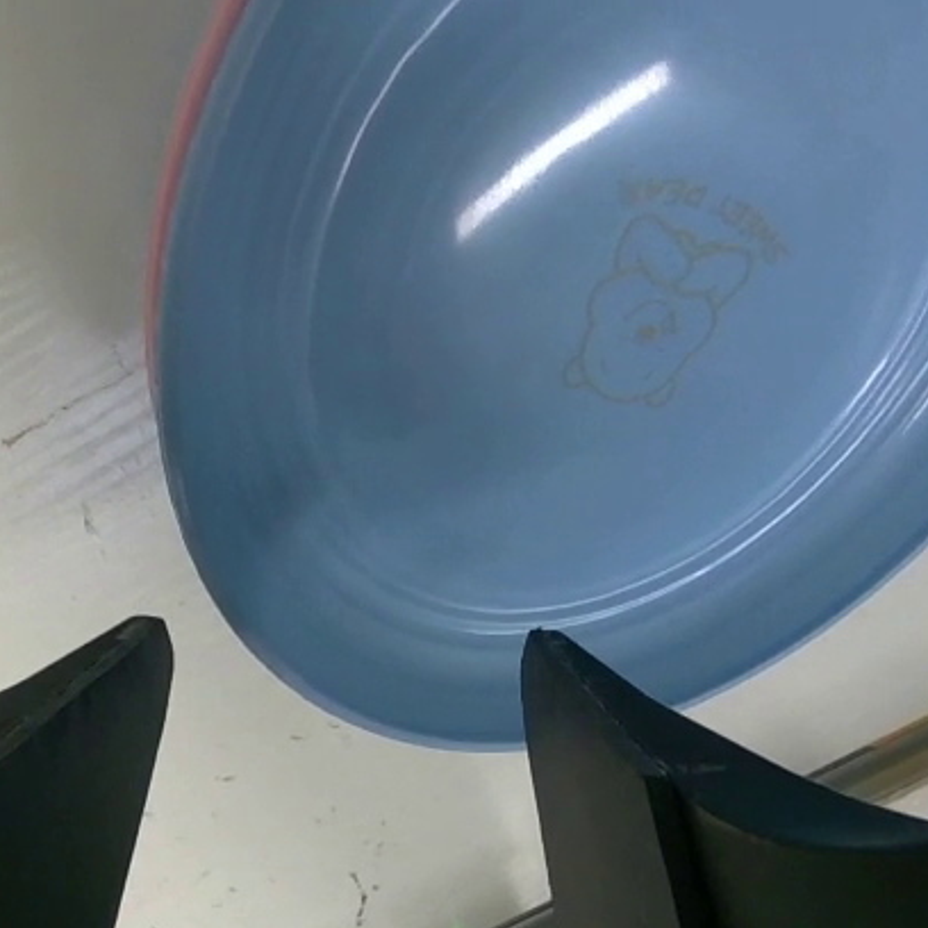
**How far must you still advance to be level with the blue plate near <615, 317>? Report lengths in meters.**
0.075 meters

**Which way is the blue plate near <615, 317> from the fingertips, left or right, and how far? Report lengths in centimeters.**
right by 5.6 centimeters

